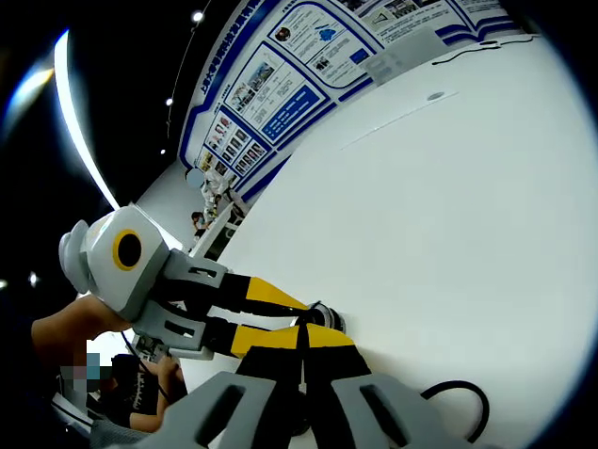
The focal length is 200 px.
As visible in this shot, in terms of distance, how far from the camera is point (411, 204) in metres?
0.158

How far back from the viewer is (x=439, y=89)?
25.8cm

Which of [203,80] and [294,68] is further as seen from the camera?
[203,80]

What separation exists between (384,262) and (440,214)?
0.195 feet

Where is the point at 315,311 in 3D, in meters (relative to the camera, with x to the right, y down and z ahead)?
(0.011, 0.062, 0.134)

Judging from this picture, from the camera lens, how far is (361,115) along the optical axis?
526 millimetres

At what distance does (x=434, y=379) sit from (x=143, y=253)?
0.201m

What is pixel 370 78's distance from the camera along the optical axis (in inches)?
59.15

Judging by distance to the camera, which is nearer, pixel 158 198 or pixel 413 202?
pixel 413 202

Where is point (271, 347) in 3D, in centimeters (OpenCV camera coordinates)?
(-1.2, 5.3, 7.4)

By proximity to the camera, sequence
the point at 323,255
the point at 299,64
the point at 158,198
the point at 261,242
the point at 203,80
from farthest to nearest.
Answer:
the point at 158,198, the point at 203,80, the point at 299,64, the point at 261,242, the point at 323,255

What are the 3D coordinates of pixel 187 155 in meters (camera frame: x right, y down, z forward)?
(-2.385, -1.494, 3.630)

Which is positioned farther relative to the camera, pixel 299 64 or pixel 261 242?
pixel 299 64

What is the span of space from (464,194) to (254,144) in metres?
3.086

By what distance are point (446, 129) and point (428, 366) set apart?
25.3 cm

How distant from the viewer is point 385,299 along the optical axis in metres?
0.120

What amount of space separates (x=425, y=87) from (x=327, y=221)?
1.401ft

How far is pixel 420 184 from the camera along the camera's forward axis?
16.3cm

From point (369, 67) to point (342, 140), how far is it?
606 mm

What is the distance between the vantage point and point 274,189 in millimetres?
660

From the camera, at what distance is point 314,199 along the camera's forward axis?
0.342 m

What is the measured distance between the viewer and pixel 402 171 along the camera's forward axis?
0.652 ft

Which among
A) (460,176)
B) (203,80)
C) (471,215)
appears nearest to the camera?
(471,215)
